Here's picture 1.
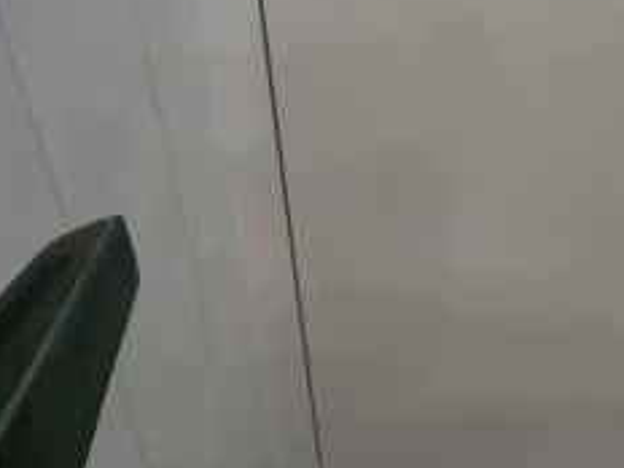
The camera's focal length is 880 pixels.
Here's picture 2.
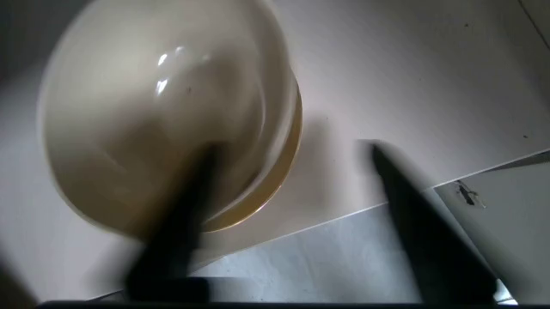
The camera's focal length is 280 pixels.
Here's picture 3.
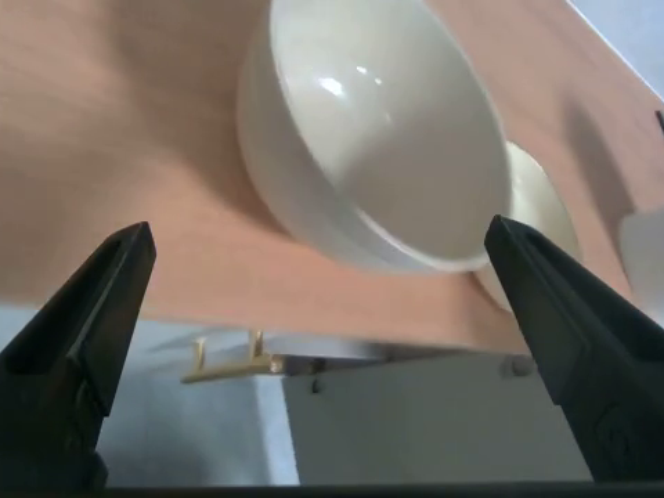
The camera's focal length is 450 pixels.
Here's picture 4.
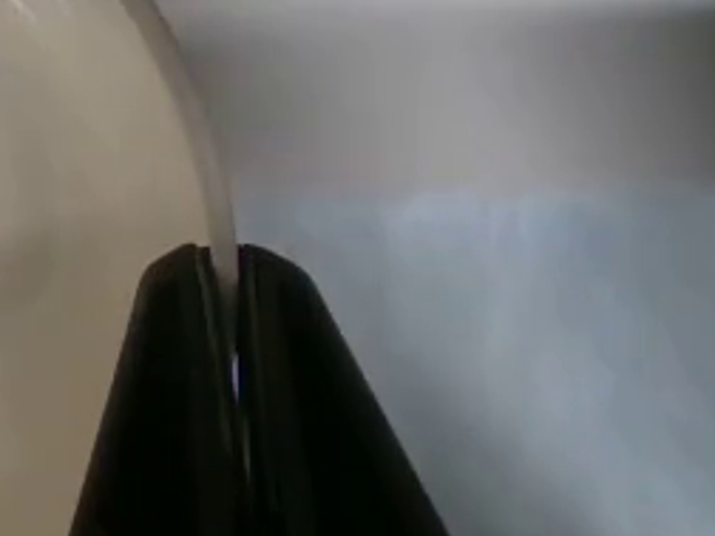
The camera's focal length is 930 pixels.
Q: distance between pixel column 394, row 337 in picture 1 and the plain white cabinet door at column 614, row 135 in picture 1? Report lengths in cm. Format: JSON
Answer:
{"result_cm": 20.9}
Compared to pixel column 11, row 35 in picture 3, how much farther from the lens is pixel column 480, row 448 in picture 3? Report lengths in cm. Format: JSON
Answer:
{"result_cm": 46.4}
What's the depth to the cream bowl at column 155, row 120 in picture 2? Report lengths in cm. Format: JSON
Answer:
{"result_cm": 16.5}
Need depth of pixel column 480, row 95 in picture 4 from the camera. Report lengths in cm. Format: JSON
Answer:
{"result_cm": 57.1}
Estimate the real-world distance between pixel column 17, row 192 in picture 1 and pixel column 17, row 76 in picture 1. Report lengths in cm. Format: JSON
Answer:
{"result_cm": 3.3}
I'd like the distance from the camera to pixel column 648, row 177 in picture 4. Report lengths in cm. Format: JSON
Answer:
{"result_cm": 57.2}
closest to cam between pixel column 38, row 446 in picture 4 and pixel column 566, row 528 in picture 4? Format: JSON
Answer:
{"result": "pixel column 38, row 446 in picture 4"}
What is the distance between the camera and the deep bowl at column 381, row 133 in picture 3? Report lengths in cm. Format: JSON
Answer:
{"result_cm": 24.5}
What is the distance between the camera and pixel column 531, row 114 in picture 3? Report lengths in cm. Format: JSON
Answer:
{"result_cm": 54.1}
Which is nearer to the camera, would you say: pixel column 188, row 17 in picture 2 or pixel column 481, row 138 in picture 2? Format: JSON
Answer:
{"result": "pixel column 188, row 17 in picture 2"}
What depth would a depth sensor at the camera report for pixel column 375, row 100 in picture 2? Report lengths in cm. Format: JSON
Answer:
{"result_cm": 19.0}
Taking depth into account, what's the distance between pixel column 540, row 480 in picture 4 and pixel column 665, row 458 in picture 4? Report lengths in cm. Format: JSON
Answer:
{"result_cm": 7.9}
